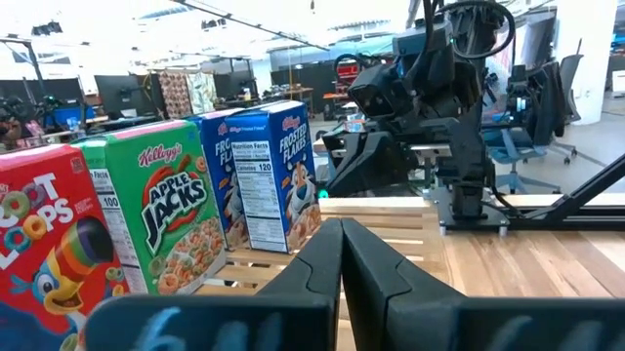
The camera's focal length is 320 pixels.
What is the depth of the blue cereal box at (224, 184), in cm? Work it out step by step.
Real size: about 12.2 cm
Edge pixels: (215, 112), (233, 249)
Size in the image = sqrt((233 - 215)^2 + (249 - 112)^2) = 138 px
Depth = focal length * real size / size in the image = 320 * 12.2 / 138 = 28.3 cm
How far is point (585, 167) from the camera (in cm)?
301.3
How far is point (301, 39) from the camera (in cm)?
433.9
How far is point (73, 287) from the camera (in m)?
0.156
